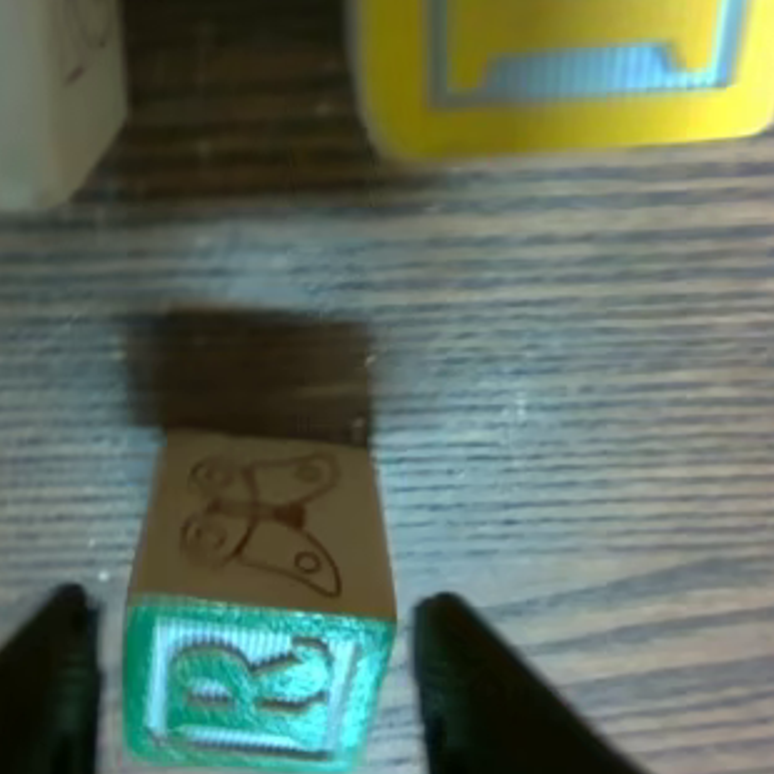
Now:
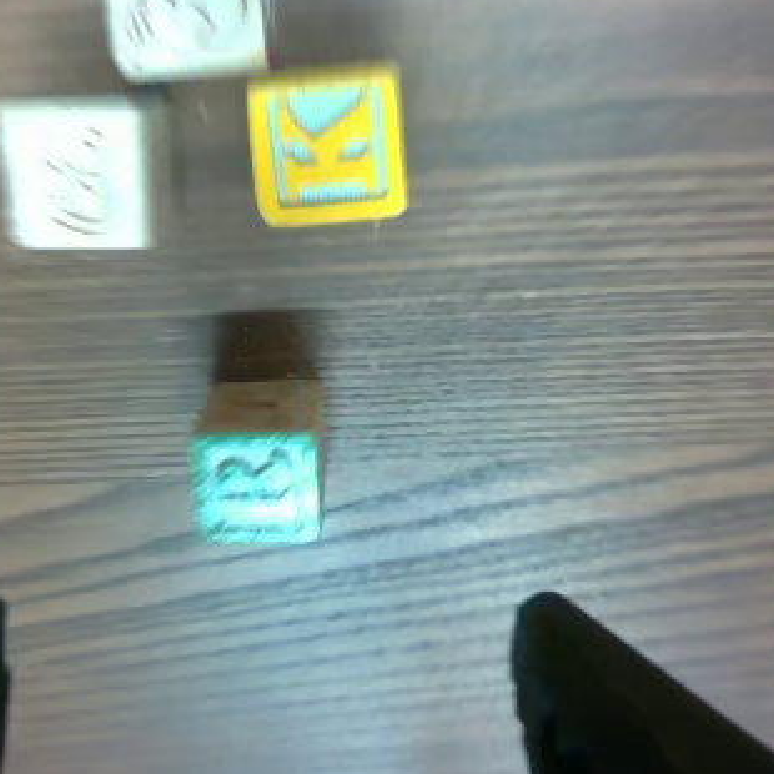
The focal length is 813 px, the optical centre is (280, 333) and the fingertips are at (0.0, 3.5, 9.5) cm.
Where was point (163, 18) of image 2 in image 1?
out of view
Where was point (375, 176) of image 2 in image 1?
[713, 29]
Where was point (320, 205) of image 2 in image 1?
[541, 107]
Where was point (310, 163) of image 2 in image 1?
out of view
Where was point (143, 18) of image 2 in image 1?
out of view
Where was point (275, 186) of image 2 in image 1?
[422, 53]
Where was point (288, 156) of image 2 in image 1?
out of view
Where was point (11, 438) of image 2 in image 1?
out of view
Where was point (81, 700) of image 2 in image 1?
out of view
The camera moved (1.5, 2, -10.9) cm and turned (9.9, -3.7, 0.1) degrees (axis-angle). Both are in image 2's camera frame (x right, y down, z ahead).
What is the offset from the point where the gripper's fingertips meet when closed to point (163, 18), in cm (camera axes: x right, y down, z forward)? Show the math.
Match in image 1: out of view, so can't triangulate
Depth ≈ 15.9 cm
Right of the camera = (x - centre x) * depth / focal length = (163 - 280) * 15.9 / 813 = -2.3 cm
Down from the camera = (y - centre y) * depth / focal length = (18 - 333) * 15.9 / 813 = -6.2 cm
From the fingertips = (right, down, depth) - fingertips = (-2.3, -6.2, 15.9) - (0.0, 3.5, 9.5) = (-2.3, -9.7, 6.4) cm
If I closed now, would that point be between the fingertips? no
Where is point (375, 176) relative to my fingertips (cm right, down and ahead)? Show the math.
Match in image 1: (713, 29)
Lens distortion: small
With the camera's turn undone = (713, 29) rotated by (-9.9, 3.7, -0.1) degrees = (759, 172)
Parallax in x = 759 - 375 = 384 px
Pixels from centre = 759 - 280 = 479 px
Depth = (focal length * move right - pixels from centre * move ahead) / parallax = (813 * 1.5 - 479 * (-10.9)) / 384 = (1219.5 - (-5221.1)) / 384 = 6440.6 / 384 = 16.8 cm
Right of the camera = (x - centre x) * depth / focal length = (375 - 280) * 16.8 / 813 = 2.0 cm
Down from the camera = (y - centre y) * depth / focal length = (176 - 333) * 16.8 / 813 = -3.2 cm
From the fingertips = (right, down, depth) - fingertips = (2.0, -3.2, 16.8) - (0.0, 3.5, 9.5) = (2.0, -6.7, 7.3) cm
If I closed now, would that point be between the fingertips? no
